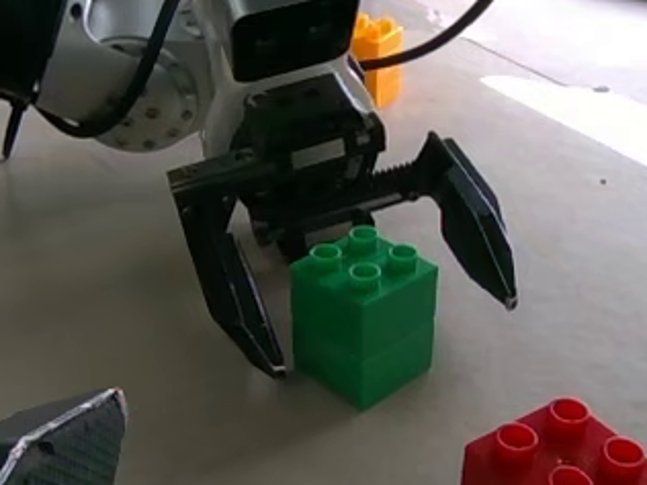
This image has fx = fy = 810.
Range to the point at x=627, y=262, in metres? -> 0.308m
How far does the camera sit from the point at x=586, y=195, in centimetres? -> 35.8cm
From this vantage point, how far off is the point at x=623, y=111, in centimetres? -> 44.5cm
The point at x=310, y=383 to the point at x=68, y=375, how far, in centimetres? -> 7.6cm
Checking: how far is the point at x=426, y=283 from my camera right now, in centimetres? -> 23.6cm
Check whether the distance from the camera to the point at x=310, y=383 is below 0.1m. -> No
